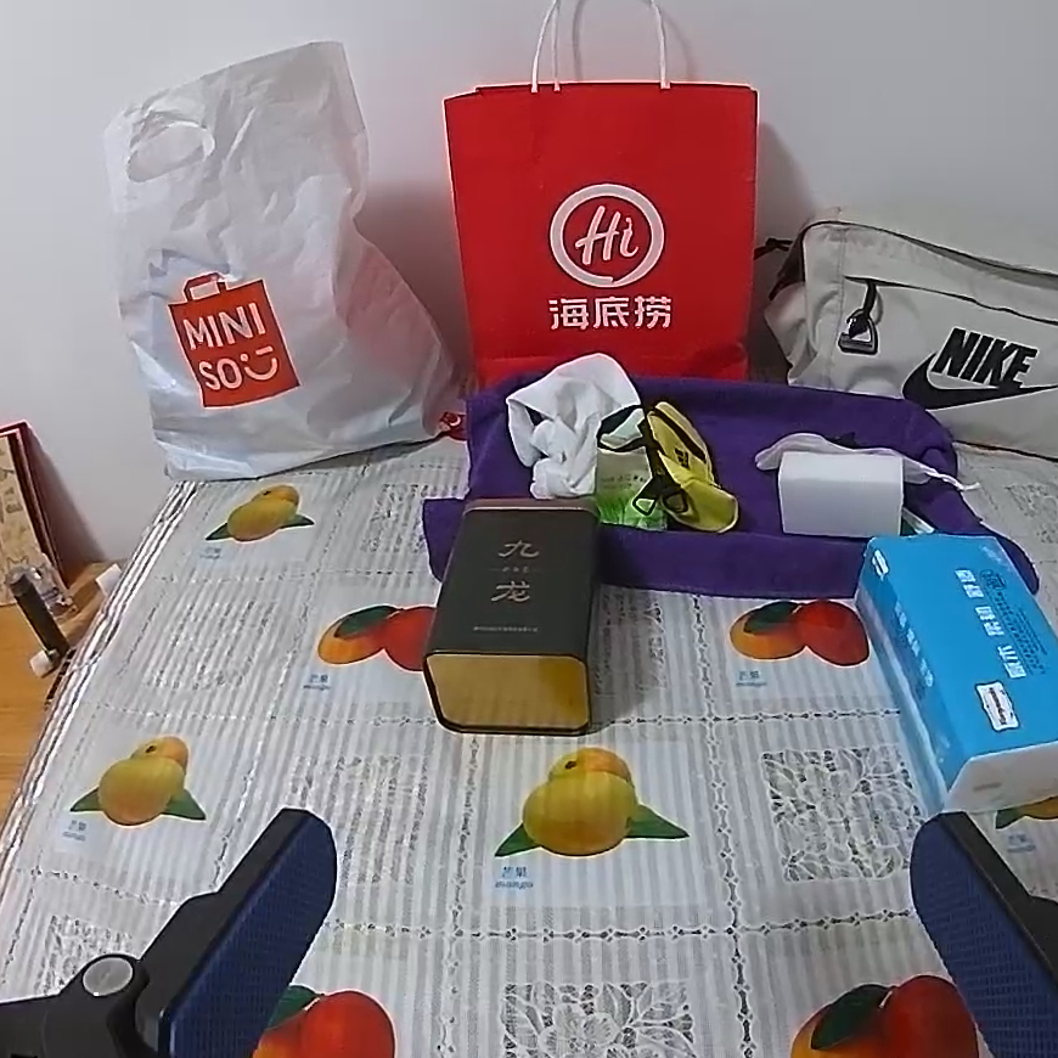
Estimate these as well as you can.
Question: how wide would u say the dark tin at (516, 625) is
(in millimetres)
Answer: 77mm

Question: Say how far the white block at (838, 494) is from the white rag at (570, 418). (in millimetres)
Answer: 198mm

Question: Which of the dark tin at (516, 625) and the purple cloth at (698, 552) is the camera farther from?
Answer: the purple cloth

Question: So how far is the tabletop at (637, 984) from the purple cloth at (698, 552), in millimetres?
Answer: 251mm

